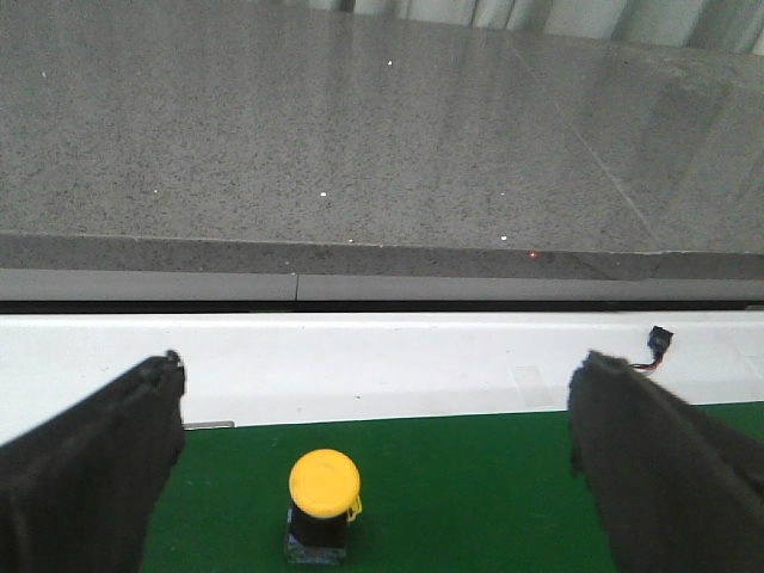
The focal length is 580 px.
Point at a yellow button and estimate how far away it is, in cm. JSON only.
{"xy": [325, 478], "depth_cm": 31.6}
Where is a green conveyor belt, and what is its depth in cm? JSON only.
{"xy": [466, 492], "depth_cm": 40.2}
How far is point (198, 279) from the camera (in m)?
0.56
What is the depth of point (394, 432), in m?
0.43
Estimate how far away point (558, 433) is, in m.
0.45
